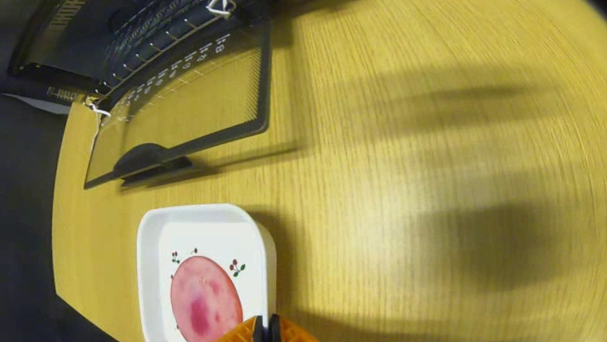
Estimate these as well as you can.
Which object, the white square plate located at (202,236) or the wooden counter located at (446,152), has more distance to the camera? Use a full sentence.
Measured from the camera, the farther of the white square plate located at (202,236) and the wooden counter located at (446,152) is the white square plate.

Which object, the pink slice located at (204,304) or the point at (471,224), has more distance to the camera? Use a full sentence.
Measured from the camera, the farther of the pink slice located at (204,304) and the point at (471,224) is the pink slice located at (204,304).

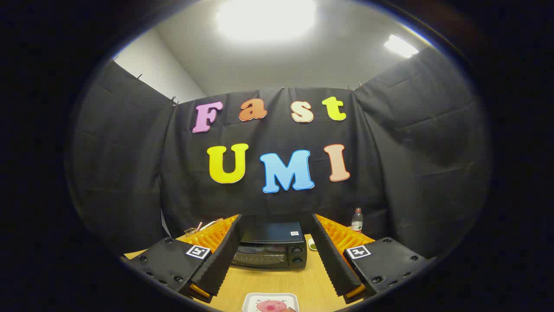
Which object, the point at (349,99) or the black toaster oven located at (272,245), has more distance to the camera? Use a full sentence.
Measured from the camera, the farther of the point at (349,99) and the black toaster oven located at (272,245) is the point at (349,99).

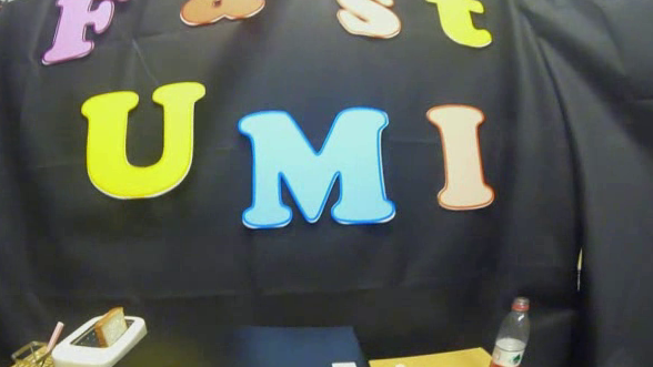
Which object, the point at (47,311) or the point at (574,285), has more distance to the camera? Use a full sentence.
Measured from the camera, the farther of the point at (47,311) and the point at (574,285) is the point at (574,285).

